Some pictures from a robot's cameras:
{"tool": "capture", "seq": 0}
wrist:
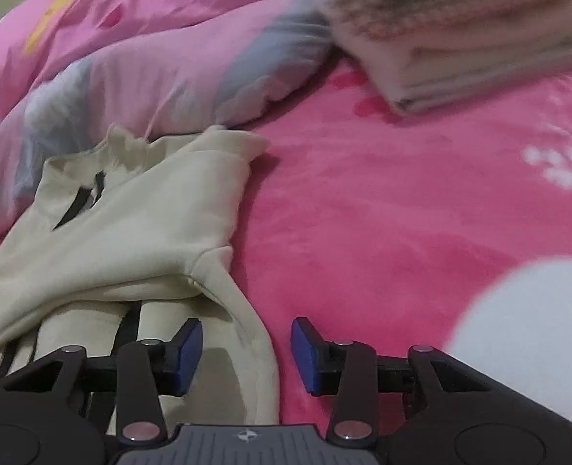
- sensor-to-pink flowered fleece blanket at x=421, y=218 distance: 17.9 centimetres
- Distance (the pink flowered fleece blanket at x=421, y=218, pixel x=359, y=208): 3.9 centimetres
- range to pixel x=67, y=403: 5.9 centimetres
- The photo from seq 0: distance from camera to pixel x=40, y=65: 42.5 centimetres
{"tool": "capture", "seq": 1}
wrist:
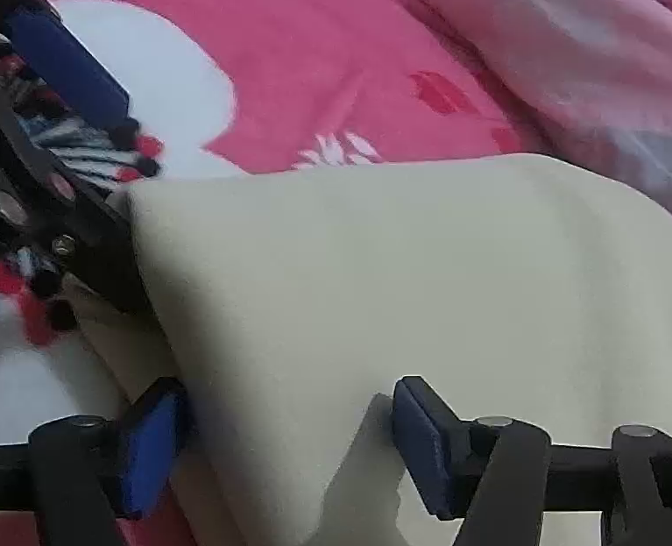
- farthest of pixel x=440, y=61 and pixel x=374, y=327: Pixel x=440, y=61
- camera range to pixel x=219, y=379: 13.3 centimetres
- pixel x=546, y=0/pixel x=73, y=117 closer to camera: Pixel x=73, y=117
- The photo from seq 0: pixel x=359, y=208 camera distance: 20.5 centimetres
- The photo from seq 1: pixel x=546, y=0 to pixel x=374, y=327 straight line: 42.2 centimetres
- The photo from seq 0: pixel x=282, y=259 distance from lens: 19.7 centimetres
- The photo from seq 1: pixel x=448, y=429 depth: 10.6 centimetres
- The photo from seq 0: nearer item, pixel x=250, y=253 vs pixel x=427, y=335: Pixel x=427, y=335
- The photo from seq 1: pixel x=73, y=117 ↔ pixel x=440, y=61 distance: 38.1 centimetres
